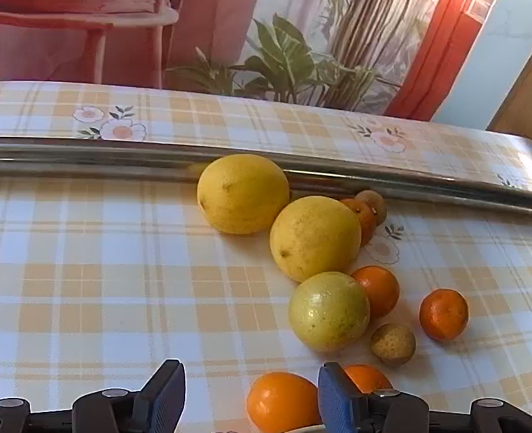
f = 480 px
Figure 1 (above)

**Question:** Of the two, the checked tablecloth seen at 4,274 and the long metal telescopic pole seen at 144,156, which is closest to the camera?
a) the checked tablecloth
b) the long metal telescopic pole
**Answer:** a

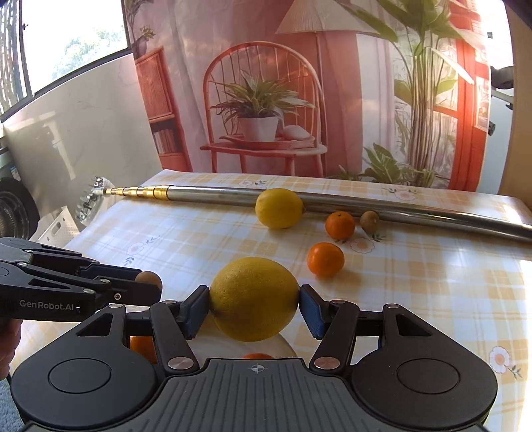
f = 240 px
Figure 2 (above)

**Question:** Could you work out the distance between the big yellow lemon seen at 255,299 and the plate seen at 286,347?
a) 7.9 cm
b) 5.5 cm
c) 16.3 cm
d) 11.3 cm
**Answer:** a

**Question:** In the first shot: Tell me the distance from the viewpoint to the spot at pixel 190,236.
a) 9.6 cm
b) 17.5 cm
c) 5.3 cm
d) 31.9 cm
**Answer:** d

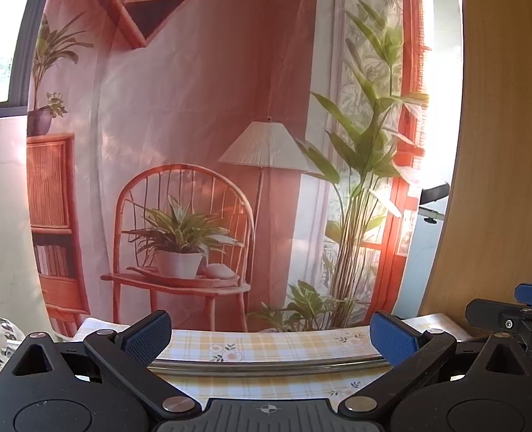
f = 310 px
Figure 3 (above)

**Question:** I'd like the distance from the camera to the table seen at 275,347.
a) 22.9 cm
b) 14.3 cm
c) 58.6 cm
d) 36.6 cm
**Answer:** c

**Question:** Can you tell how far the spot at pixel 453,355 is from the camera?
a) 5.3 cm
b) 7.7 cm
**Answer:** b

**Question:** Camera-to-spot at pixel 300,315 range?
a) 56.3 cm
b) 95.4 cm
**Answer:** b

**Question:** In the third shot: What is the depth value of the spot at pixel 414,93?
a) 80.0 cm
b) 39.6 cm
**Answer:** a

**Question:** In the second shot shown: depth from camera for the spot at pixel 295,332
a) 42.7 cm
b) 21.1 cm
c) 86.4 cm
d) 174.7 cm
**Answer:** b

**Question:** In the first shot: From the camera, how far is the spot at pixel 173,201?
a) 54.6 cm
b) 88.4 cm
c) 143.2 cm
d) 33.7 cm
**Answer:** d

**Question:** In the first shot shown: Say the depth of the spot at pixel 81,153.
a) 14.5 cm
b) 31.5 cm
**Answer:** b

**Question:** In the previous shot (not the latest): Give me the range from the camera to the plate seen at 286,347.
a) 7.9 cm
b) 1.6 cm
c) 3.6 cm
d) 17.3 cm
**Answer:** d

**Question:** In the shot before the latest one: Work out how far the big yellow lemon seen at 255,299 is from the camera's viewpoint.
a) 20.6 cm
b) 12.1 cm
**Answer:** b

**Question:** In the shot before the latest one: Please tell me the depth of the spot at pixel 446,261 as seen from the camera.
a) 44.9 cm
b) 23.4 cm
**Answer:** b

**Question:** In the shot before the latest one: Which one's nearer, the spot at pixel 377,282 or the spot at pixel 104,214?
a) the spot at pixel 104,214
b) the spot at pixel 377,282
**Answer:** b

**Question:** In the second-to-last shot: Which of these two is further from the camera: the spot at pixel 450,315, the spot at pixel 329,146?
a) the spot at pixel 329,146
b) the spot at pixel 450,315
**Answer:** a

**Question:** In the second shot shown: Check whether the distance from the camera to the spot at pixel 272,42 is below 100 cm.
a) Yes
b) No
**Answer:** a

